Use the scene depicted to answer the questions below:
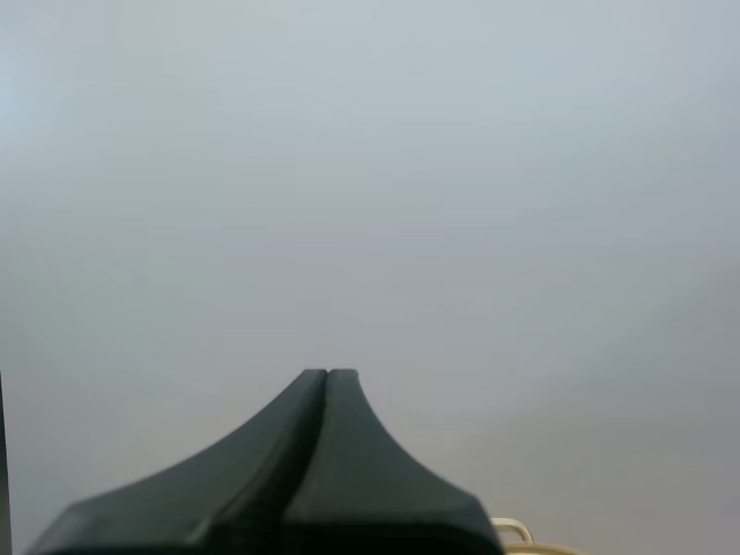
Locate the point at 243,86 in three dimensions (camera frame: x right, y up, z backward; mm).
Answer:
(-140, 198, -466)

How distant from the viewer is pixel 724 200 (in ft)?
1.376

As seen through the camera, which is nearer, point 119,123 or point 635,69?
point 635,69

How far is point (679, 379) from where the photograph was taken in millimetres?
436

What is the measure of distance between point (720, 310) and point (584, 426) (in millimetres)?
171

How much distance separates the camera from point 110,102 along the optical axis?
0.486 metres

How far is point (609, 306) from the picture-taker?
1.439ft

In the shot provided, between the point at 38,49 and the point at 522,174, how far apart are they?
1.776 ft

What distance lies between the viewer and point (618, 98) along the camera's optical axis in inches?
16.66

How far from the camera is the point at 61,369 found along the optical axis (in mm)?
509

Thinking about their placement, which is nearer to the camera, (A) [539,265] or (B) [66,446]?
(A) [539,265]

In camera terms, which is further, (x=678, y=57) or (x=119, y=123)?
(x=119, y=123)

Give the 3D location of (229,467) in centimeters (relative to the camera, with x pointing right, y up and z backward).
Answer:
(-2.1, -2.8, -6.4)

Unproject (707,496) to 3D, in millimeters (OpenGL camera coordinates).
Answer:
(326, -219, -442)

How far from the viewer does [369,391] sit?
0.472 m

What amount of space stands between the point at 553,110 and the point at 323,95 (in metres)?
0.227

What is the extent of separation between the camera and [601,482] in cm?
45.3

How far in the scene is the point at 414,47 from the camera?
0.442m

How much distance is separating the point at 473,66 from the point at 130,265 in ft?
1.372

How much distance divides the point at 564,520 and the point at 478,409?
147 millimetres

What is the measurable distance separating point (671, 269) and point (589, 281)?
77 millimetres
